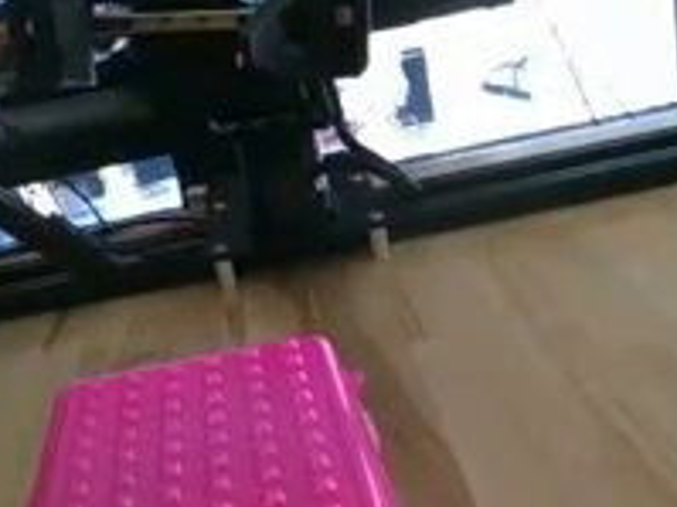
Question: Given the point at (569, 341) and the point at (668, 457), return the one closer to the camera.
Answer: the point at (668, 457)

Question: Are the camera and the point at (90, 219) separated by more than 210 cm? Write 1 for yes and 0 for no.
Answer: 0

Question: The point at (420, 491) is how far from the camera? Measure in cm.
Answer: approximately 46.4 cm

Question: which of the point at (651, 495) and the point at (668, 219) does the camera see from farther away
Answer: the point at (668, 219)

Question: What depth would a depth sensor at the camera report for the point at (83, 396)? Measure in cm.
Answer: approximately 43.9 cm

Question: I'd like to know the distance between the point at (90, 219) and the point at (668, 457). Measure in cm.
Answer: approximately 54.2 cm

